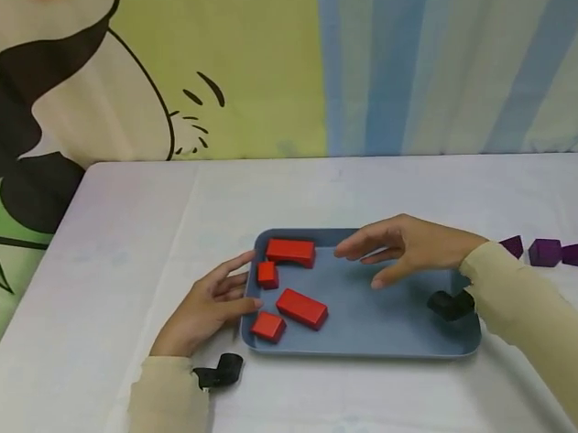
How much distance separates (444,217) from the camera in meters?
0.599

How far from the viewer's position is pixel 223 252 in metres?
0.606

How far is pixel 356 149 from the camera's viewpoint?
2.259ft

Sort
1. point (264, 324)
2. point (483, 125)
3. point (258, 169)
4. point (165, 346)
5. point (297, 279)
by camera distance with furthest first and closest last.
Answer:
point (258, 169) → point (483, 125) → point (297, 279) → point (264, 324) → point (165, 346)

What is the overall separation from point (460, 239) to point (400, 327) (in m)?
0.148

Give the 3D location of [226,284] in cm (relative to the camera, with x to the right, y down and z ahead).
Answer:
(-7.8, 9.5, 53.7)

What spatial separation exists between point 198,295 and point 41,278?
0.275 meters

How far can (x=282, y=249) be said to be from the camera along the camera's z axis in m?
0.567

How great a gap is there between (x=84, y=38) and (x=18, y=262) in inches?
13.91

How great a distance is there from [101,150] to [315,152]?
0.375 m

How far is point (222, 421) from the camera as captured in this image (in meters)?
0.460

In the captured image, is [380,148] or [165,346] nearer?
[165,346]

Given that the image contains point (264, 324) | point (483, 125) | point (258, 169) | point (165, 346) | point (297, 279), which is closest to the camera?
point (165, 346)

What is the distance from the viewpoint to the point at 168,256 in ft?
2.016

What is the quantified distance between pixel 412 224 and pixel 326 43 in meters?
0.272

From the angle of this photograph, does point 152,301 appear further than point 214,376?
Yes

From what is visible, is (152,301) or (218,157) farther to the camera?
(218,157)

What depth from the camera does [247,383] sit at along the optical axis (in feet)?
1.593

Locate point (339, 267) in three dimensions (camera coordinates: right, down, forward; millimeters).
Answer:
(68, 75, 565)

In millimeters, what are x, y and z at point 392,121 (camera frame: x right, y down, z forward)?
(150, -151, 627)

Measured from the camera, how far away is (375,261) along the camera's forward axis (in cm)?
51.4

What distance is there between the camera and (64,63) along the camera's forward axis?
618 millimetres

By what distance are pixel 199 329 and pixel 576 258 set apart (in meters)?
0.474
